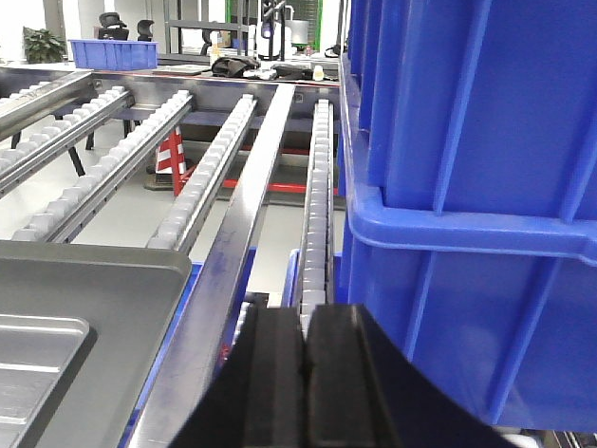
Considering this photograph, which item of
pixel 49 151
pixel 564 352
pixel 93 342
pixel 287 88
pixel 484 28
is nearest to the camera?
pixel 484 28

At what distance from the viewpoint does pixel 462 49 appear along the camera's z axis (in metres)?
0.22

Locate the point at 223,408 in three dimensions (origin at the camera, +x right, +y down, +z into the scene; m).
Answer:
(-0.011, 0.028, 0.071)

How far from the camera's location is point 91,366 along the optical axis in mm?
346

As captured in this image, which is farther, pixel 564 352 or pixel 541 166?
pixel 564 352

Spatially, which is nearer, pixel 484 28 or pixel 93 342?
pixel 484 28

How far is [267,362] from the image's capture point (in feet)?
0.26

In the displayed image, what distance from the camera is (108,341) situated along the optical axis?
369 mm

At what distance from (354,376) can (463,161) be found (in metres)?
0.19

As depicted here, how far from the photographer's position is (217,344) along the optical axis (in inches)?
13.39

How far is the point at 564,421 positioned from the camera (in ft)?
1.07

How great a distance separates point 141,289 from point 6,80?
2.999 feet

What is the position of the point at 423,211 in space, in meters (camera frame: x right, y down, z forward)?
(0.069, -0.007, 0.256)

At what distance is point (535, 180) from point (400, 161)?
7.2 cm

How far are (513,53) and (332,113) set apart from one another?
33.16 inches

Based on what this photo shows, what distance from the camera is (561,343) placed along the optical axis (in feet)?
0.97

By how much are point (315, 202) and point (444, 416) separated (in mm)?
586

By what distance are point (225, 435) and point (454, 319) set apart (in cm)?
25.1

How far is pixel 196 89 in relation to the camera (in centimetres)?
107.4

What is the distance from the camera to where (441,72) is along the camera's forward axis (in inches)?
8.91

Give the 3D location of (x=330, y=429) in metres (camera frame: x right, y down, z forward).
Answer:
(0.005, 0.030, 0.071)

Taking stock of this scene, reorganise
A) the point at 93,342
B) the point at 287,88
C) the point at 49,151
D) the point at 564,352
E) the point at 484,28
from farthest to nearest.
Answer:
the point at 287,88 > the point at 49,151 > the point at 93,342 > the point at 564,352 > the point at 484,28

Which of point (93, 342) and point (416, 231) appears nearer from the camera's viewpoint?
point (416, 231)
